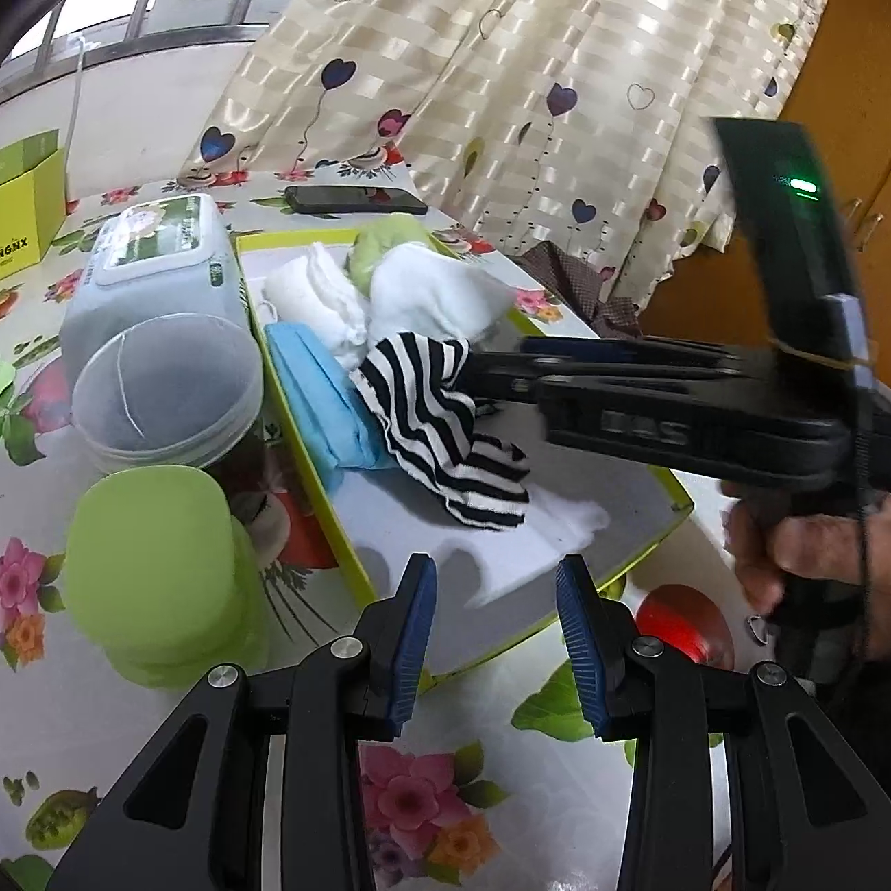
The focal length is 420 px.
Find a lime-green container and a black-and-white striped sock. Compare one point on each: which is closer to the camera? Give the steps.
Lime-green container: at (161, 576), depth: about 6.9 cm
Black-and-white striped sock: at (405, 378), depth: about 15.0 cm
Comparison: 6.9 < 15.0
Closer to the camera: lime-green container
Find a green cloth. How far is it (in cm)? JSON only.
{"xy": [393, 230], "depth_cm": 25.0}
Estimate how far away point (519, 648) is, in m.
0.152
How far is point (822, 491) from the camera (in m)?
0.092
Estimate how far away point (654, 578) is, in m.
0.198
